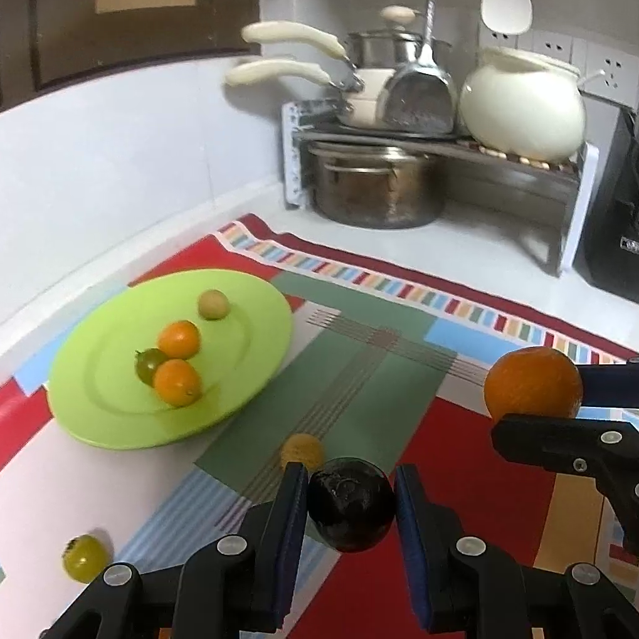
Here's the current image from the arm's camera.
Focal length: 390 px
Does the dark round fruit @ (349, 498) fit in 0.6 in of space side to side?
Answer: nope
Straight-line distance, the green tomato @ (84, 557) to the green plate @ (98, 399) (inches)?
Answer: 5 in
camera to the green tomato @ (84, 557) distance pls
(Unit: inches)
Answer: 6 in
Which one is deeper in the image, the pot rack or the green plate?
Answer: the pot rack
